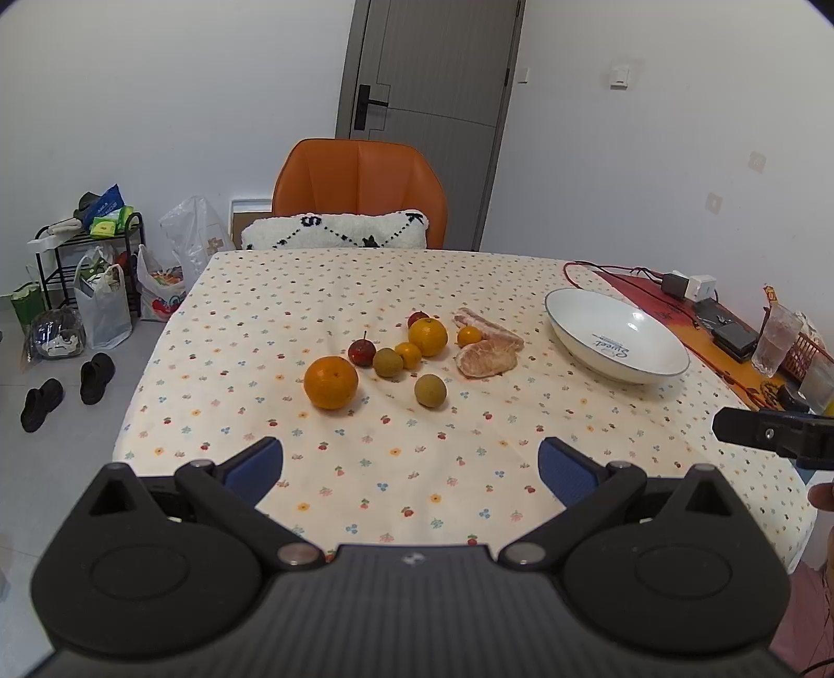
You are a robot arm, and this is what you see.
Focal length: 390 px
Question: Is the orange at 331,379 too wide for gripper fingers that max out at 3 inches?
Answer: No.

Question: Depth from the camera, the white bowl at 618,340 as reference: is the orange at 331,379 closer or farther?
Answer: Closer.

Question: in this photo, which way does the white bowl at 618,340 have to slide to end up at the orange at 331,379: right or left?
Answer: Left.

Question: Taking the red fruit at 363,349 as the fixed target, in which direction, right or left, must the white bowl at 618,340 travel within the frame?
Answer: Left.

